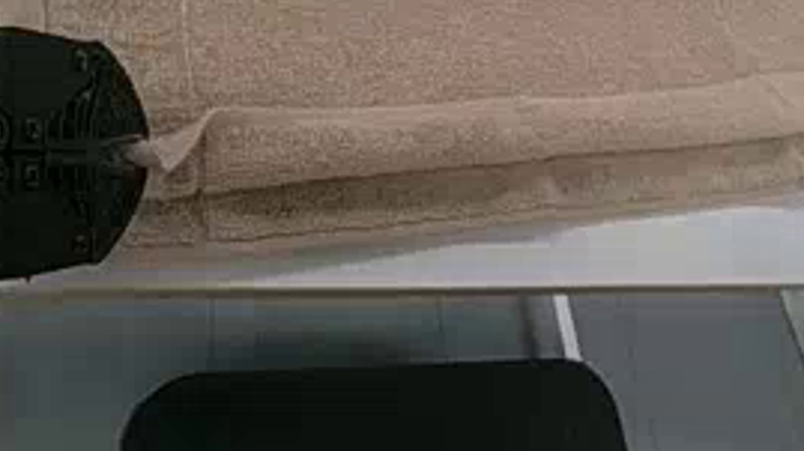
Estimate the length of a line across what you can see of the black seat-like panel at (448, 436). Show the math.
True span ≈ 57.4 cm
Edges: (124, 436), (623, 436)
Apparent span = 623 - 124 = 499 px
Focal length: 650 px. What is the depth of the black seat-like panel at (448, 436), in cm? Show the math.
Depth = focal length * true span / apparent span = 650 * 57.4 / 499 = 74.8 cm
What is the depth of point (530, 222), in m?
0.289
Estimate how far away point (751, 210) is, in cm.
35.3
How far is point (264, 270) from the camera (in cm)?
23.3
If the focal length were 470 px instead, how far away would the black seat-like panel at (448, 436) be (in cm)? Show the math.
Depth = focal length * true span / apparent span = 470 * 57.4 / 499 = 54.1 cm
